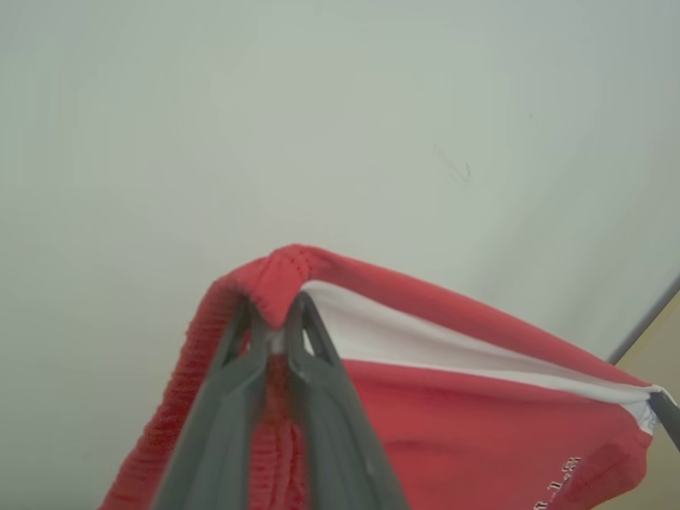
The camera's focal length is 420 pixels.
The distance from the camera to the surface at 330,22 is 0.348 metres.
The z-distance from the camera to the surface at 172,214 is 0.344 metres.
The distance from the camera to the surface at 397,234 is 0.524 metres.
